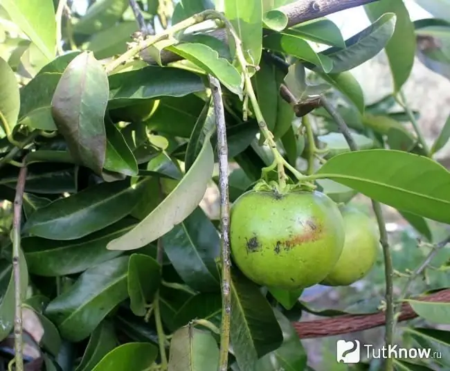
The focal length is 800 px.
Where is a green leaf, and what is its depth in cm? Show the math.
Pixel: (85, 210)
Opposite edges: (24, 231), (145, 184)
Span in the image = √((145 − 24)² + (231 − 184)²) = 130 px
Real span ≈ 10.8 cm
Distance from the camera = focal length × real span / span in the image = 800 × 10.8 / 130 = 66.5 cm
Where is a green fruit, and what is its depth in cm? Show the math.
Pixel: (285, 237)
Opposite edges: (230, 233), (343, 241)
Span in the image = √((343 − 230)² + (241 − 233)²) = 113 px
Real span ≈ 8.1 cm
Distance from the camera = focal length × real span / span in the image = 800 × 8.1 / 113 = 57.3 cm
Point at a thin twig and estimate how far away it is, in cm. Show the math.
Pixel: (412, 121)
Opposite edges: (399, 93), (429, 154)
Span in the image = √((429 − 399)² + (154 − 93)²) = 68 px
Real span ≈ 7.0 cm
Distance from the camera = focal length × real span / span in the image = 800 × 7.0 / 68 = 82.4 cm
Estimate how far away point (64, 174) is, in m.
0.699
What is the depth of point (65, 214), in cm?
66.6
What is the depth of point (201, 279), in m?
0.654
